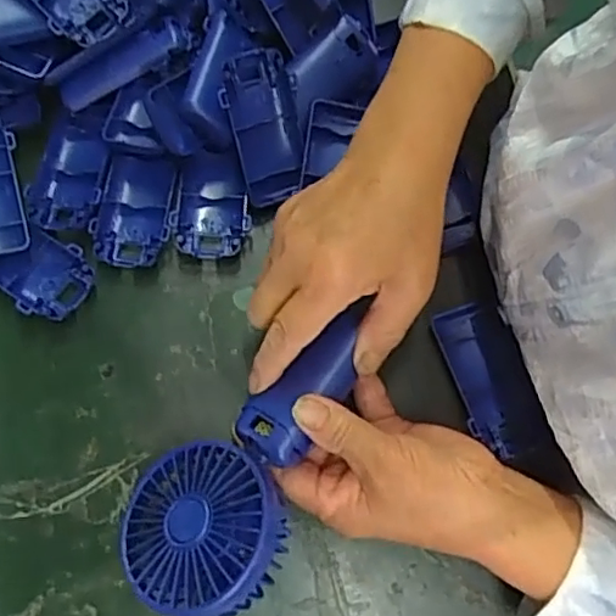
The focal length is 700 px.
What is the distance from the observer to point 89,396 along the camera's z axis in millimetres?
423

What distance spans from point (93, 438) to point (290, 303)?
158 millimetres

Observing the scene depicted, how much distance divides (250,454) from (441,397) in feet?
0.433

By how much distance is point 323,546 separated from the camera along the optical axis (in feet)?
1.324

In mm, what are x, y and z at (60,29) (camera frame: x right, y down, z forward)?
(-152, -171, 424)

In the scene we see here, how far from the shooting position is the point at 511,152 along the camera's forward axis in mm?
345

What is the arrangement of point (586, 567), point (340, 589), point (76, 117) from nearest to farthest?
point (586, 567) < point (340, 589) < point (76, 117)

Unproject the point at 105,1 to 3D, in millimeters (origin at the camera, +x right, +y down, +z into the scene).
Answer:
(-126, -190, 427)

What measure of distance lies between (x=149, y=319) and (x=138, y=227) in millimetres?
62

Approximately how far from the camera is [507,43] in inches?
14.72

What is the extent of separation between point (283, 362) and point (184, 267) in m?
0.121

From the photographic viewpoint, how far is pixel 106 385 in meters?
0.425

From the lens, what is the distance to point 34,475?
0.408 meters

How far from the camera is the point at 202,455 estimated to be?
0.373 metres

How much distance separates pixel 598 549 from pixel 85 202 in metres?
0.351

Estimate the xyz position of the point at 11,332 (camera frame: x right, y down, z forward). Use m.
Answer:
(-0.184, 0.015, 0.428)

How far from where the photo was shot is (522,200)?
0.333 metres

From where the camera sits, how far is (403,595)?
0.400 metres

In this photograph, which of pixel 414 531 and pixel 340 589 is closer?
pixel 414 531

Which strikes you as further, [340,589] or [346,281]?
[340,589]

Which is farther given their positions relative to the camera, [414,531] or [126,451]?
[126,451]

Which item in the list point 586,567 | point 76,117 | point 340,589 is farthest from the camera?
point 76,117

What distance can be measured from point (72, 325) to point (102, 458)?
0.084 metres
